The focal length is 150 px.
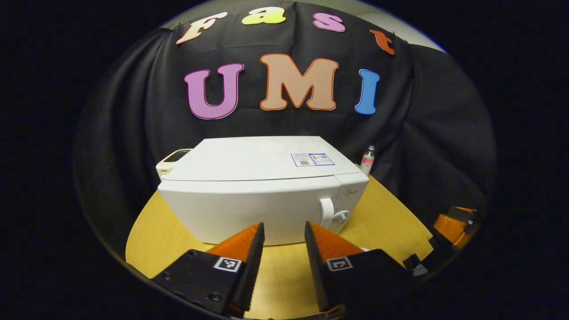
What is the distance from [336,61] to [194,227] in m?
0.838

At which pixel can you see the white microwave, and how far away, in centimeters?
[266,195], 21.2 centimeters

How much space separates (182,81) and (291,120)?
2.049 feet

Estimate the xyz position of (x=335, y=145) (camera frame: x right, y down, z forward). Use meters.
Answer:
(0.252, -0.097, 0.669)

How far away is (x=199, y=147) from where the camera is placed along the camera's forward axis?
0.335 metres

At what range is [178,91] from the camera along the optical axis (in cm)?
47.9

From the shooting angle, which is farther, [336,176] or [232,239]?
[336,176]

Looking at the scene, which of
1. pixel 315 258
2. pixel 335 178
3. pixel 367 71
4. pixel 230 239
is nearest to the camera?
pixel 315 258

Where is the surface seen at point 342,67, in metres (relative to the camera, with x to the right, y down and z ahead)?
(0.260, -0.494, 0.467)

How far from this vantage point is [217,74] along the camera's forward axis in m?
0.471

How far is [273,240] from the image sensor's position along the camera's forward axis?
0.296m

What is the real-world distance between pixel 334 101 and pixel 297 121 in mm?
200

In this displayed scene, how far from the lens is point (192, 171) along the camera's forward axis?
229mm

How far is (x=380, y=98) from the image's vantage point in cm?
54.3

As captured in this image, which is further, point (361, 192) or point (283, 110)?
point (283, 110)

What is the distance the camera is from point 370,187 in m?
0.554

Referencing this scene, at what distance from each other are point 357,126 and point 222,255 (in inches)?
29.16

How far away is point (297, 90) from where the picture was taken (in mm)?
524
